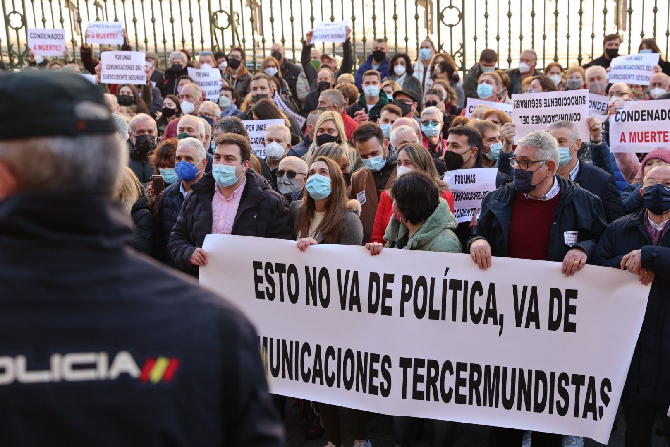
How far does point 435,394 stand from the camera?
4.58m

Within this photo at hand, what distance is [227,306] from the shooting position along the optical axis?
4.81 feet

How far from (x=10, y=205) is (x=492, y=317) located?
3.49m

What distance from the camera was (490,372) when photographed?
4.47 m

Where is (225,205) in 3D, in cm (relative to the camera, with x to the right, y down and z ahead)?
(-77, -13, 533)

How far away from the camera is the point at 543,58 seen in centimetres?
1464

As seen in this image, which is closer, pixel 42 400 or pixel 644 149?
pixel 42 400

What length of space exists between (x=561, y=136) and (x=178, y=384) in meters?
4.73

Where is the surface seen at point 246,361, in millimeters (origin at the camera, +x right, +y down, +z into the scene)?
(-168, 262, 1451)

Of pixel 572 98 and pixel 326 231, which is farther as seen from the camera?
pixel 572 98

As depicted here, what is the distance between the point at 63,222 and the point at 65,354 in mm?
236

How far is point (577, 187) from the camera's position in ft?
14.8

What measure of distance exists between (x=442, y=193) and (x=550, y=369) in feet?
4.84

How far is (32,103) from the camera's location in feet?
4.50

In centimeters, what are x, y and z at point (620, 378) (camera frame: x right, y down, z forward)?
(157, 85, 421)

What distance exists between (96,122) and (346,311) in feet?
11.4

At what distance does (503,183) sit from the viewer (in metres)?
5.33

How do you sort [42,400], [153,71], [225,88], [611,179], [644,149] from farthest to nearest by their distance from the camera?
[153,71] → [225,88] → [644,149] → [611,179] → [42,400]

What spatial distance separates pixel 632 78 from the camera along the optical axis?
9.55m

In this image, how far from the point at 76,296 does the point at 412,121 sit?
606cm

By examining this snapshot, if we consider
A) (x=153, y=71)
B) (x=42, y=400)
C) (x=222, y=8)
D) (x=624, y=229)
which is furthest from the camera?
(x=222, y=8)

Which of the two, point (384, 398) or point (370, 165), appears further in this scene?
point (370, 165)

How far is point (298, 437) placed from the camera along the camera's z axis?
208 inches
